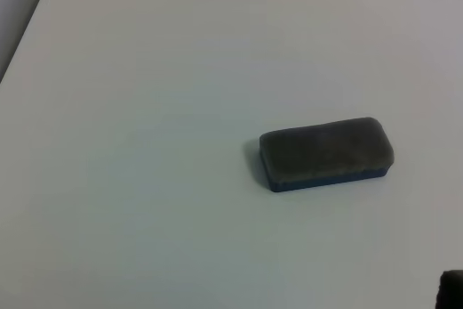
The estimate for the length of the board eraser at <351, 150> is 12 centimeters.
For the board eraser at <351, 150>, the width is 6 centimeters.
The camera's distance to the board eraser at <351, 150> comes out to 48 centimeters.
